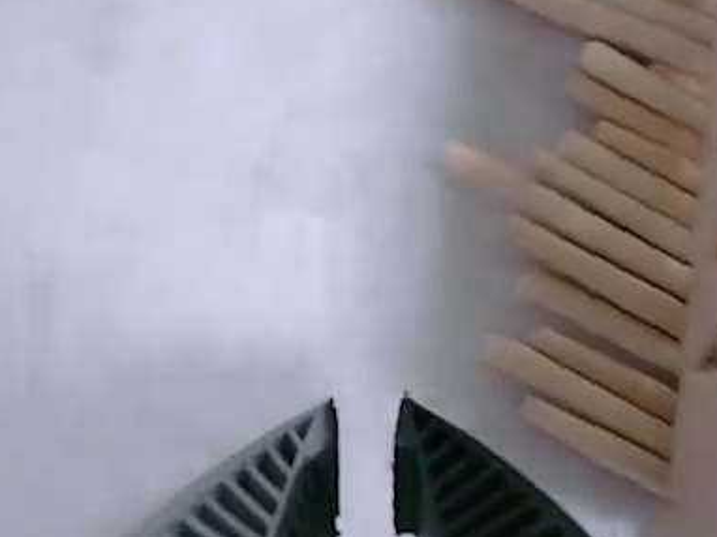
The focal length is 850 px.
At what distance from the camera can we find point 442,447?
121 mm

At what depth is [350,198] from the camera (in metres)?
0.18

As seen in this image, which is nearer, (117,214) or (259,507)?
(259,507)

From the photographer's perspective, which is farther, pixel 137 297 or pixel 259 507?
pixel 137 297

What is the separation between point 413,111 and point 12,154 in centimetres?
8.3

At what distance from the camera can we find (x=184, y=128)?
0.583 ft

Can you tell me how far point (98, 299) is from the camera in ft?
0.56

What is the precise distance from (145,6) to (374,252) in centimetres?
7.1

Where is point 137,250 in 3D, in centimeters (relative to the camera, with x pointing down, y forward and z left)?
(-0.4, 17.3, 4.5)

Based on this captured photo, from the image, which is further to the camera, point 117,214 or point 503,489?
point 117,214

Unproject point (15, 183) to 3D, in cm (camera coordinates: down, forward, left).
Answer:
(-1.7, 17.5, 6.9)

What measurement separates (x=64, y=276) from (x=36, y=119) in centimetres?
3.4

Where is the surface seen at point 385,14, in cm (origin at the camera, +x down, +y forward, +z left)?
(-5.5, 18.4, -0.6)

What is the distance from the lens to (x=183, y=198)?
0.17 m

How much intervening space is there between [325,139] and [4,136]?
0.07 meters

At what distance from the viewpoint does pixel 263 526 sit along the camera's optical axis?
104 mm

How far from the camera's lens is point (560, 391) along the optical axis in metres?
0.17

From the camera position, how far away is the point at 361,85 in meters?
0.18

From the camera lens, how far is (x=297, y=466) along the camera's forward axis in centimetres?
11.5

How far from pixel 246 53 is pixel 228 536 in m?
0.11

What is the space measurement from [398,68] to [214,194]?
0.156 feet
